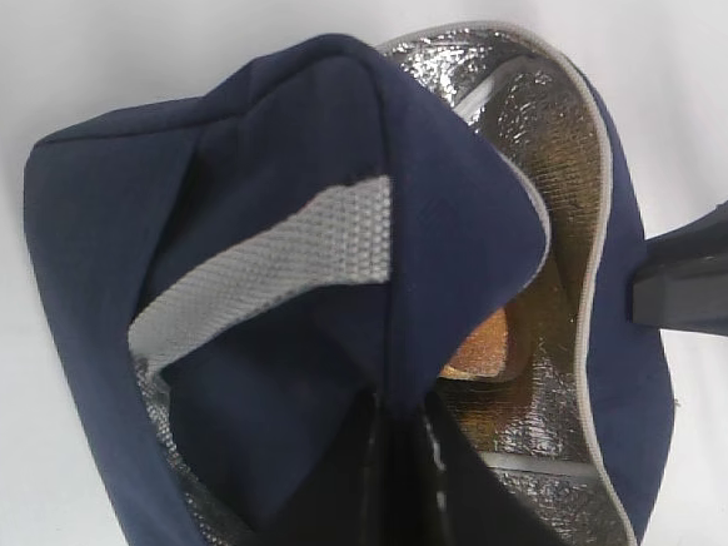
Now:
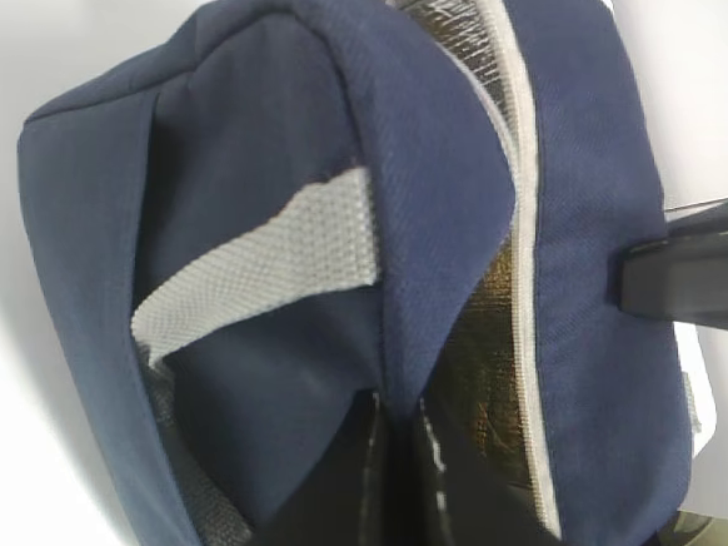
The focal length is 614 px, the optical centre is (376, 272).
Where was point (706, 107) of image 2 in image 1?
out of view
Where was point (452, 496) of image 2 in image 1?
on the gripper
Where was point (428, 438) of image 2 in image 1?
on the gripper
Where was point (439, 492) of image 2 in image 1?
on the gripper
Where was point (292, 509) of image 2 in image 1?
on the gripper
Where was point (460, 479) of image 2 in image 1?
on the gripper
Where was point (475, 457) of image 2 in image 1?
on the gripper
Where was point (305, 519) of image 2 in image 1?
on the gripper
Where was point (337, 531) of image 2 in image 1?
on the gripper
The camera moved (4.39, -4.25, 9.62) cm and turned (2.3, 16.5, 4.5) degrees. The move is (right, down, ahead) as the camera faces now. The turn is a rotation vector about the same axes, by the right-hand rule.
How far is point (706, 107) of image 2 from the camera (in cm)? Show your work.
Match in image 1: out of view, so can't triangulate
Depth ≈ 65.4 cm
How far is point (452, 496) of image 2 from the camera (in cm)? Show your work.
Match in image 1: it moves with the camera, so can't triangulate
Depth ≈ 8.7 cm
